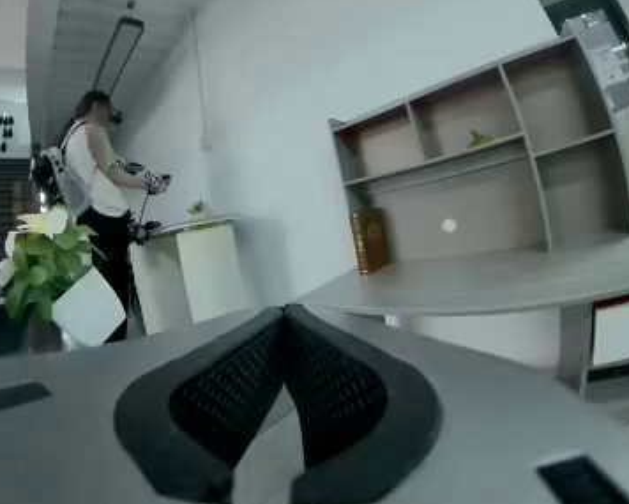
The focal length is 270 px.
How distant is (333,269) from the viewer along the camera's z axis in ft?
4.180

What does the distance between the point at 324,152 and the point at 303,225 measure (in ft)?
1.220

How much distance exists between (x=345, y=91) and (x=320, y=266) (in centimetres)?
81.2

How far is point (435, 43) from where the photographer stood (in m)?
0.735

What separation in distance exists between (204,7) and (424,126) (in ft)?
6.346

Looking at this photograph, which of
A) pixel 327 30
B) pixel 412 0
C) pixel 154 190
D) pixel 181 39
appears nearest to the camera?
pixel 412 0

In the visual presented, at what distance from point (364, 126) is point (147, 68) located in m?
2.510

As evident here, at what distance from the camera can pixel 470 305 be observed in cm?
54.3

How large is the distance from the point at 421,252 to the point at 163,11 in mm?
2459

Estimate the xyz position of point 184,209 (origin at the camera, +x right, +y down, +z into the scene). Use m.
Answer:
(-1.053, -0.308, 2.001)

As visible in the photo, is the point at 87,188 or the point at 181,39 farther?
the point at 181,39

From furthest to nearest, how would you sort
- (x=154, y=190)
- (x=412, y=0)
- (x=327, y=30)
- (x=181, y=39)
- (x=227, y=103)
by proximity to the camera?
(x=181, y=39) > (x=227, y=103) > (x=154, y=190) > (x=327, y=30) > (x=412, y=0)

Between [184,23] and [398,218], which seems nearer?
[398,218]

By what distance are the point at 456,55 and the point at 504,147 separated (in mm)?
362

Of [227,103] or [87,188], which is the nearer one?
[87,188]

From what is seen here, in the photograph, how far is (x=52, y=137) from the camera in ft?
8.115

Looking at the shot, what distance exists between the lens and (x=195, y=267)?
3.959 feet

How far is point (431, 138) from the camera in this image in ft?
2.813

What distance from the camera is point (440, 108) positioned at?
0.805 m

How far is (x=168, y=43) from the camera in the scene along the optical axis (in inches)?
67.10

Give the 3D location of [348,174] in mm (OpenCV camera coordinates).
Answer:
(137, -293, 995)

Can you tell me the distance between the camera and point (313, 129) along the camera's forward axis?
3.720 feet

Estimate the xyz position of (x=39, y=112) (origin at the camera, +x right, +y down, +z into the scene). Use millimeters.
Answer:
(-3188, -1386, 1852)
